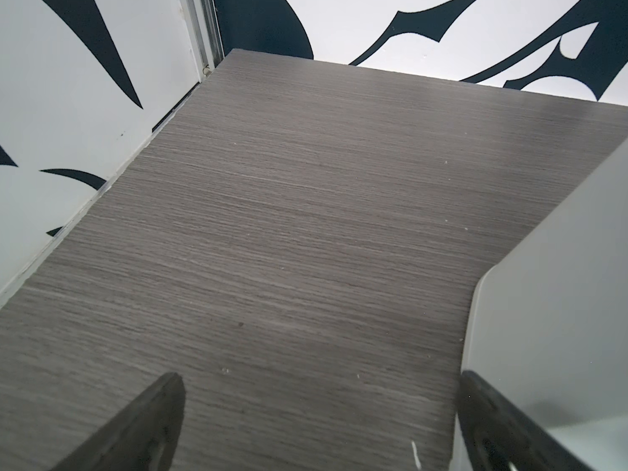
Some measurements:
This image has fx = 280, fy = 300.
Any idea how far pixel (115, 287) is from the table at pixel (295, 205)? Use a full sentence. The Euclidean distance from pixel (115, 287) to the table at pixel (295, 205) measures 0.131 m.
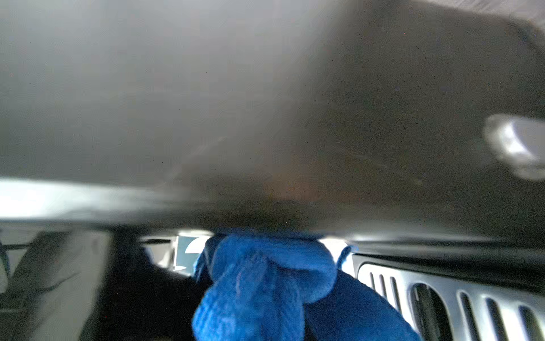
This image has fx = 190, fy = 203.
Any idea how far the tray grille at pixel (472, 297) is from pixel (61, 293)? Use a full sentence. The Euclidean distance from the tray grille at pixel (472, 297) to pixel (61, 293) measures 0.163 m.
